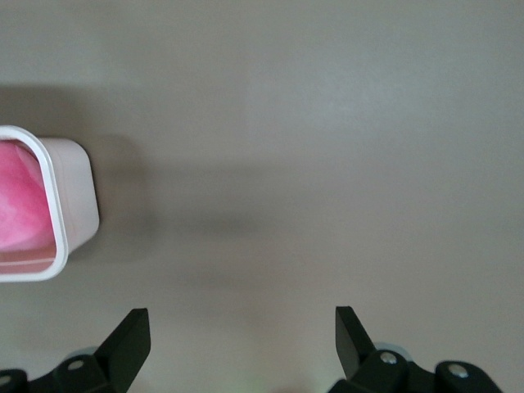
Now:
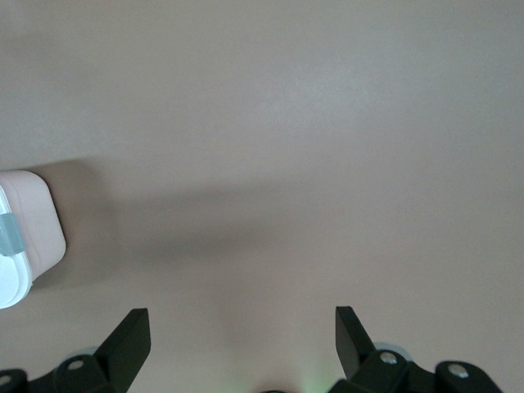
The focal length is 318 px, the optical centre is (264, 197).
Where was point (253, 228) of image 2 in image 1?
[295, 228]
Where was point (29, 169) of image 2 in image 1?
[73, 139]
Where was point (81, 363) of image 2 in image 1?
on the gripper
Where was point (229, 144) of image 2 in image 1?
[284, 138]
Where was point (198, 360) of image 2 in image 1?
[216, 353]
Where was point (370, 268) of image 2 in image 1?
[410, 285]
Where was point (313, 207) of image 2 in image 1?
[362, 215]
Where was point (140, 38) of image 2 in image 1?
[207, 13]
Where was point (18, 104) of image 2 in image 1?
[69, 67]
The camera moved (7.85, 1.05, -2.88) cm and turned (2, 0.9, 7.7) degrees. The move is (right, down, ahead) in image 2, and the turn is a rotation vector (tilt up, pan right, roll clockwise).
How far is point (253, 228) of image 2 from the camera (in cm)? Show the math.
Match in image 1: (295, 228)
Lens distortion: small
Corrected for the turn = (295, 228) rotated by (-2, -0.9, -7.7) degrees = (295, 235)
Shift in x = 295 − 253 = 42 px
Pixels from centre = 295 − 264 = 31 px
Depth = (focal length × move right − pixels from centre × move ahead) / shift = (318 × 7.85 − 31 × (-2.88)) / 42 = (2496.3 − (-89.28)) / 42 = 2585.58 / 42 = 61.6 cm
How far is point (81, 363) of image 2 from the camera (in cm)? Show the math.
Match in image 1: it moves with the camera, so can't triangulate
Depth by eye ≈ 10.6 cm
